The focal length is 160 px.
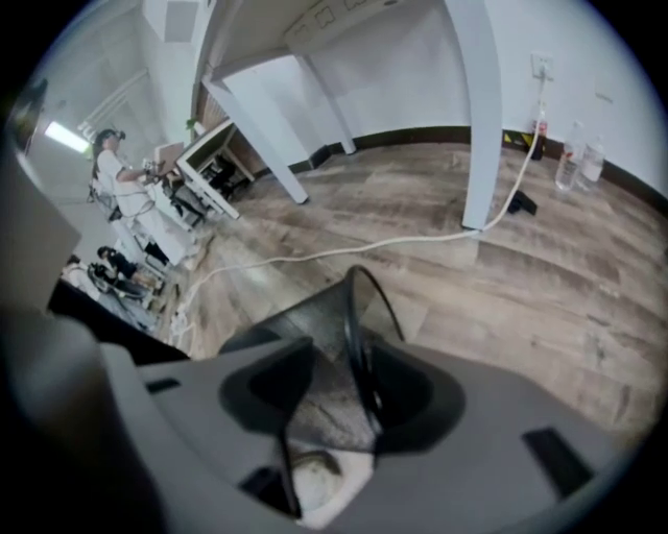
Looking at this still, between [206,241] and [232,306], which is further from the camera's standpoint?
[206,241]

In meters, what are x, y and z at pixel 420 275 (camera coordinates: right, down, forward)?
(0.179, 0.029, 0.317)

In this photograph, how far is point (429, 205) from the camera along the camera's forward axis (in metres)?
0.408

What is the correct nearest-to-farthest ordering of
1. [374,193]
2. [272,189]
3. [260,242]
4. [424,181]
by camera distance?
[424,181] → [374,193] → [260,242] → [272,189]

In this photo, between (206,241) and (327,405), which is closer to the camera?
(327,405)

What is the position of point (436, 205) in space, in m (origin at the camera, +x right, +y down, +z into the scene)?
(0.287, -0.166, 0.396)

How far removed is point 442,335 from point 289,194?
3.455 feet

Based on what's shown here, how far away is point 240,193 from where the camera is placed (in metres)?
2.156

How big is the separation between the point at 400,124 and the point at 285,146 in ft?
2.648

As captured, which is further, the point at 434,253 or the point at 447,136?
the point at 447,136

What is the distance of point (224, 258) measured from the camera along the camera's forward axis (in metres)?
0.898

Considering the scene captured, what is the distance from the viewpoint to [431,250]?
0.334 meters

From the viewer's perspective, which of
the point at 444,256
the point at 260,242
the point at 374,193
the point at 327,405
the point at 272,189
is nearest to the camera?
the point at 327,405

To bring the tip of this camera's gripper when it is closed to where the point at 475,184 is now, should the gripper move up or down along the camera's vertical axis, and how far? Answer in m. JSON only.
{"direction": "up", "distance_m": 0.203}

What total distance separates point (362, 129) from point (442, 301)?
98.7cm

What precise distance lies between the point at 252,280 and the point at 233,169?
8.524 feet

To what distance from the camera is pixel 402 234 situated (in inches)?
15.73

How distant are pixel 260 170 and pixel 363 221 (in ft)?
7.113

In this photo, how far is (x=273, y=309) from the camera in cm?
45.4

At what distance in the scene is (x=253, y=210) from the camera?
3.868ft

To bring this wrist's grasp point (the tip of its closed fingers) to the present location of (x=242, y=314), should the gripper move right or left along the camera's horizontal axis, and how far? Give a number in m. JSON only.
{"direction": "left", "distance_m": 0.348}

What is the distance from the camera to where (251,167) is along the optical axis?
76.36 inches

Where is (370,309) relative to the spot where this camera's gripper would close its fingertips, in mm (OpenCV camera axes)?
(77, 50, 224)

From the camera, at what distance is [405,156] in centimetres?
61.5

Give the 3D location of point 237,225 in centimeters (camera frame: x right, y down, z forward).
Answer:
(-85.2, -31.2, 116.3)

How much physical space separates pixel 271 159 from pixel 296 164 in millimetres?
582

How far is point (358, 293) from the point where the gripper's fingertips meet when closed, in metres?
0.264
